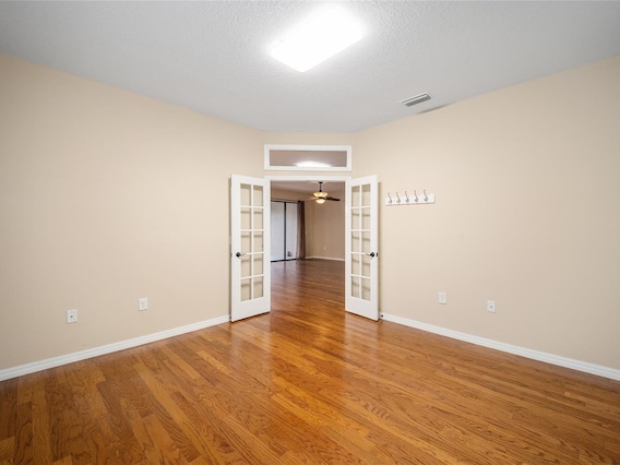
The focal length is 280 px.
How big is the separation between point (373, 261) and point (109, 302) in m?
3.07

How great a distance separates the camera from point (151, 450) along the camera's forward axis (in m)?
1.62

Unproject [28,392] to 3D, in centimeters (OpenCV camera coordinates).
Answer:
(-213, 122, 223)

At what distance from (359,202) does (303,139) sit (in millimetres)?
1249

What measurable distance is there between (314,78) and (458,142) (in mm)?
1769

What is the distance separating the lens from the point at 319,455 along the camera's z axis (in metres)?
1.54

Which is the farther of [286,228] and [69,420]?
[286,228]

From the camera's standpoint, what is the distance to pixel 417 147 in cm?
348

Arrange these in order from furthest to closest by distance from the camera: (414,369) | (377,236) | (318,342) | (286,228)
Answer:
(286,228), (377,236), (318,342), (414,369)

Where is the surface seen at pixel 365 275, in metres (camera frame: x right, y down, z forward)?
(0.81, 0.63, 4.04)

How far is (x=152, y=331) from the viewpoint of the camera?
3172mm

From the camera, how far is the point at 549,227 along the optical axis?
2510 mm

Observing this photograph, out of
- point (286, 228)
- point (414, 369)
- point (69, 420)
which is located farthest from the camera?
point (286, 228)

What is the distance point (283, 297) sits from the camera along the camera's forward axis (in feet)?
16.7

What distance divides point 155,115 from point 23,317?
2260 mm

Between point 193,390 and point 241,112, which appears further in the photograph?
point 241,112

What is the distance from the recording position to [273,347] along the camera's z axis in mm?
2944

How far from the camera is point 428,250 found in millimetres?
3387

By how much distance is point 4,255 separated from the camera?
241 centimetres

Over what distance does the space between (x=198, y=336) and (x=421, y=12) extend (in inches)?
144

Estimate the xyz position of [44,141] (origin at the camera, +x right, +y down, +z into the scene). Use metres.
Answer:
(-2.33, -0.80, 2.57)

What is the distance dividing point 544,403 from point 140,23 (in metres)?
3.94

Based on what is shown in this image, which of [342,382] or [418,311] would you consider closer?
[342,382]
